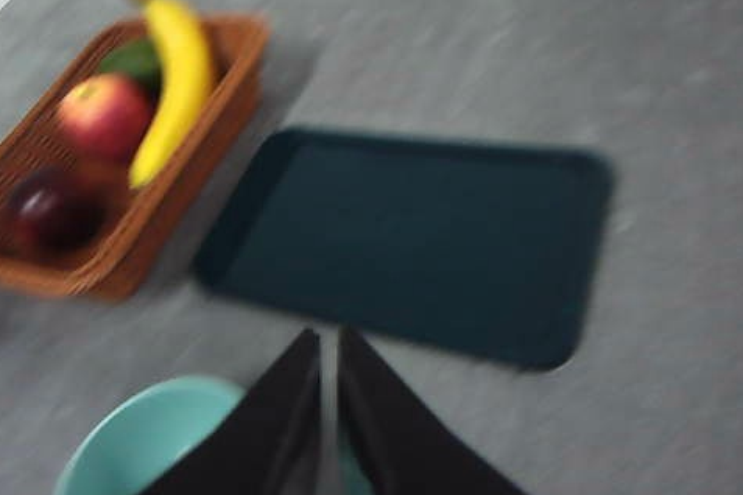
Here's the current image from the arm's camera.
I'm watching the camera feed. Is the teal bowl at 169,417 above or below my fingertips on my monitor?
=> Below
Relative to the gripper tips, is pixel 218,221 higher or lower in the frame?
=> Higher
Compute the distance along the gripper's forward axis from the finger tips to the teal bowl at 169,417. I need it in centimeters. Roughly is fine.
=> 21 cm
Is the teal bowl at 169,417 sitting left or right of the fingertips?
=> Left
